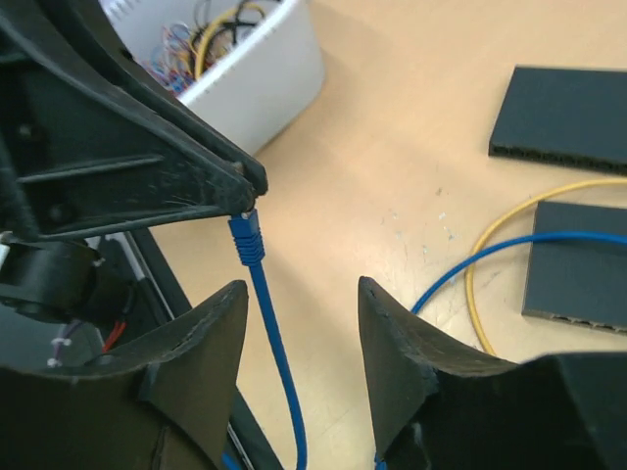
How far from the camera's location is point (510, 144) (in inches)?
14.29

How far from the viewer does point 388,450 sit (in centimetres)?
9.0

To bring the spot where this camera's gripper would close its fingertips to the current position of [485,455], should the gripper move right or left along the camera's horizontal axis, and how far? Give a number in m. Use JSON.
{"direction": "right", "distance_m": 0.026}

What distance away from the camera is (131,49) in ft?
1.791

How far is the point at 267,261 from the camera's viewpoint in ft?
1.428

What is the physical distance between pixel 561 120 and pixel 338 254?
24.5 centimetres

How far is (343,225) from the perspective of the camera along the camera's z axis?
41.9 centimetres

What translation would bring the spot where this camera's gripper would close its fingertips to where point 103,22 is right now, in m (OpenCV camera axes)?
(-0.083, -0.109, 0.010)

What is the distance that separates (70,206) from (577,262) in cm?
34.2

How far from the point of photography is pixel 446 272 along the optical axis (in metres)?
0.361

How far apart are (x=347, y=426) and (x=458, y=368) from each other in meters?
0.311

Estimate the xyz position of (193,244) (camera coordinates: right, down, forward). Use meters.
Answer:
(-0.153, 0.008, 0.485)

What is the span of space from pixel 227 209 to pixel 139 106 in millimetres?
48

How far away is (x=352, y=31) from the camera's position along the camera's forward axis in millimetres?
535

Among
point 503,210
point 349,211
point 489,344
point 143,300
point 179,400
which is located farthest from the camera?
point 143,300

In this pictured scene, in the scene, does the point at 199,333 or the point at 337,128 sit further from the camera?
the point at 337,128

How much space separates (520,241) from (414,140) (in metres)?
0.166

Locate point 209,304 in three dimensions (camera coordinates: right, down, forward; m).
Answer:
(-0.032, 0.020, 0.115)

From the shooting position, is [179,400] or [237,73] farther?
[237,73]

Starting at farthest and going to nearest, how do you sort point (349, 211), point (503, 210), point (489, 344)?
1. point (349, 211)
2. point (503, 210)
3. point (489, 344)

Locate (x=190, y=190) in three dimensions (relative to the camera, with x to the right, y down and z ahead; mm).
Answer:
(-47, -18, 145)

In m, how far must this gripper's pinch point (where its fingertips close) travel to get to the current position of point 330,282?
0.252

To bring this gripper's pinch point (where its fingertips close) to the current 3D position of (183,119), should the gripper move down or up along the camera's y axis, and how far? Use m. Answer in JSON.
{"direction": "up", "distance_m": 0.067}

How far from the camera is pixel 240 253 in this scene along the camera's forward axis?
0.514 ft

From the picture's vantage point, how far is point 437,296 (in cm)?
35.6

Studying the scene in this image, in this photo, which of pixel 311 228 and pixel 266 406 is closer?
pixel 266 406

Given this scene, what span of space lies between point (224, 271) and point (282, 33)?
0.865ft
